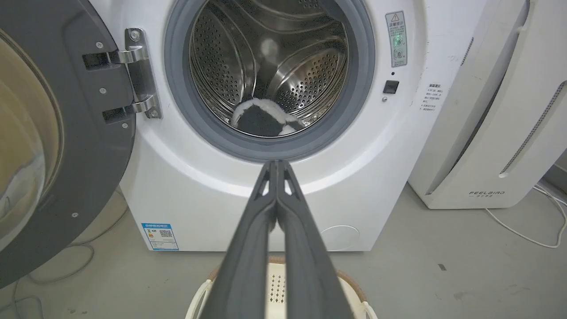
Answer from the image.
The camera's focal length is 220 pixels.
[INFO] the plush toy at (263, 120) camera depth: 54.3 cm.
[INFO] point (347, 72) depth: 38.9 cm.
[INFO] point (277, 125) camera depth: 55.1 cm.
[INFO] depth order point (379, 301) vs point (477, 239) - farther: Point (477, 239).
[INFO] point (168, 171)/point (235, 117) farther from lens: Point (235, 117).
